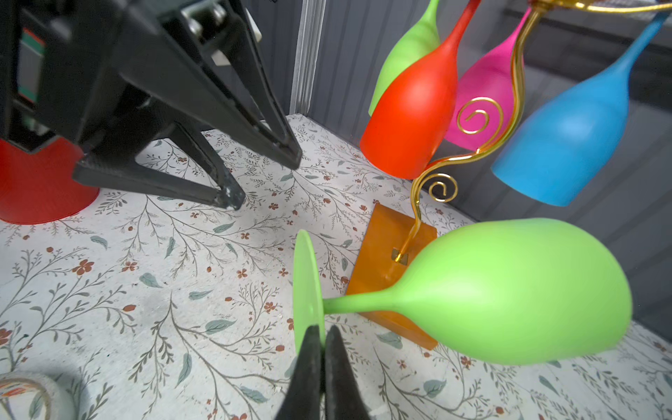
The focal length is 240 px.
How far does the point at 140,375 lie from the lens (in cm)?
22.1

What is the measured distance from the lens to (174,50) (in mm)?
66

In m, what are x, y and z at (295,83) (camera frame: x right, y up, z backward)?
(-0.094, 0.360, -0.740)

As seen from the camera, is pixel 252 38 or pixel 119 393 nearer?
pixel 252 38

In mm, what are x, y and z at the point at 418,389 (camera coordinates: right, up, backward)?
(103, -189, -260)

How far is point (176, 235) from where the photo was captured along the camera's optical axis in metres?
0.340

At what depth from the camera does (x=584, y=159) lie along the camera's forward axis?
210 mm

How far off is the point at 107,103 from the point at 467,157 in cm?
28.8

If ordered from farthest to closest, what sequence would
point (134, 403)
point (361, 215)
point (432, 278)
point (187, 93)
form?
point (361, 215) → point (134, 403) → point (432, 278) → point (187, 93)

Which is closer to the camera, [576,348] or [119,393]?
[576,348]

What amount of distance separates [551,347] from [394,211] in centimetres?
34.6

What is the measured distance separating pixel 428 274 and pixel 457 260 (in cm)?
1.7

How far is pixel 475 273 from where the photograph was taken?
0.387ft

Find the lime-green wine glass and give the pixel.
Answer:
(509, 294)

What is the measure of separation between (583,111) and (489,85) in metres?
0.092

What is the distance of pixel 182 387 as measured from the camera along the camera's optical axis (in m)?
0.221

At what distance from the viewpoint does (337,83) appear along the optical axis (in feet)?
2.235

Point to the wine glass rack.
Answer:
(392, 254)

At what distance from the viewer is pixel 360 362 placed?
0.268 m
